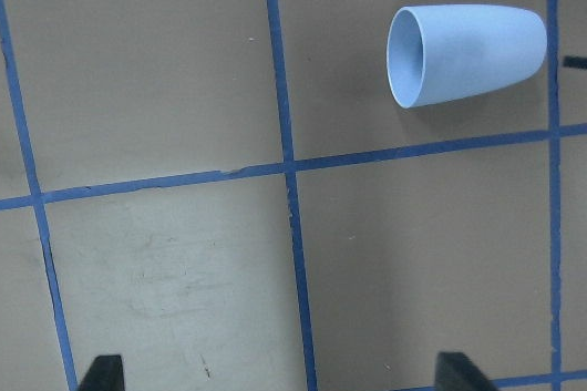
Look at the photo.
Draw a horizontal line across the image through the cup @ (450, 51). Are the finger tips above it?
no
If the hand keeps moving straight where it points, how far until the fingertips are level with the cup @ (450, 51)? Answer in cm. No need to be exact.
26 centimetres
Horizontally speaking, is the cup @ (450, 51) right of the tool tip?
yes
